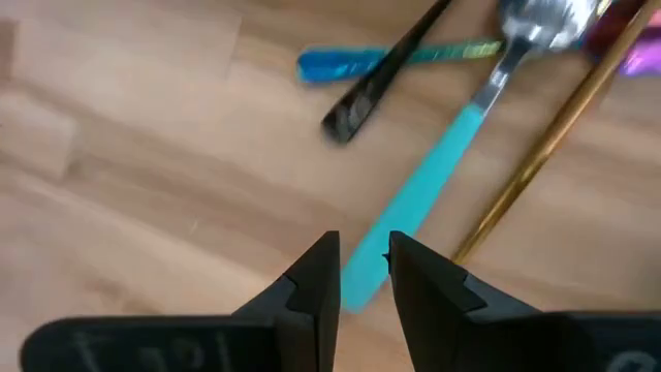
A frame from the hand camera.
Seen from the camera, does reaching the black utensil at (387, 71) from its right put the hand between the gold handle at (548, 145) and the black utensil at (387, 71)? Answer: yes
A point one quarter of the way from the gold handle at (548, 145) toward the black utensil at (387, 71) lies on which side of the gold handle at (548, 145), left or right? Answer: left
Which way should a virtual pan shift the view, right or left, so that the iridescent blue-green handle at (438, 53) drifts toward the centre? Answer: right
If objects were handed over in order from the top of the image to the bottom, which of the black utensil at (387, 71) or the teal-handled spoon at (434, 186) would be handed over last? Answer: the teal-handled spoon
